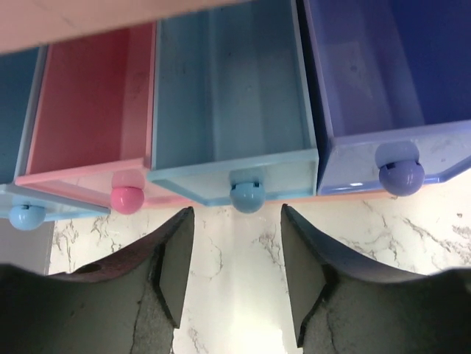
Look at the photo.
1. Does the extended centerline of the gripper come within 27 mm of the round knob located at (x=247, y=195)? (Y/N)
Y
